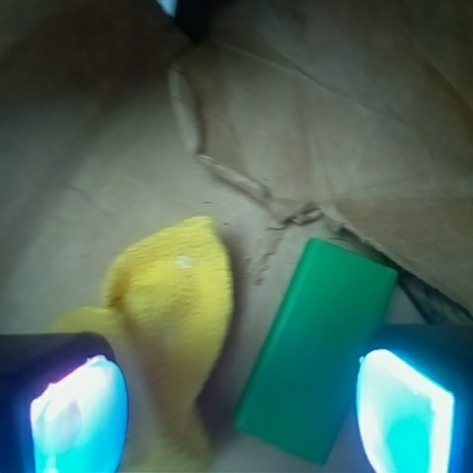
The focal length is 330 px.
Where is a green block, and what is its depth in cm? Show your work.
Position in the image: (299, 394)
Edges: (277, 445), (359, 255)
Size in pixels = √((359 - 277)² + (445 - 255)²) = 207 px
Physical size ≈ 6.1 cm
Depth = focal length · physical size / size in pixels = 330 · 6.1 / 207 = 9.7 cm
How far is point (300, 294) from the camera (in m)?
0.100
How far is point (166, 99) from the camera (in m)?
0.132
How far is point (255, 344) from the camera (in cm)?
11.0
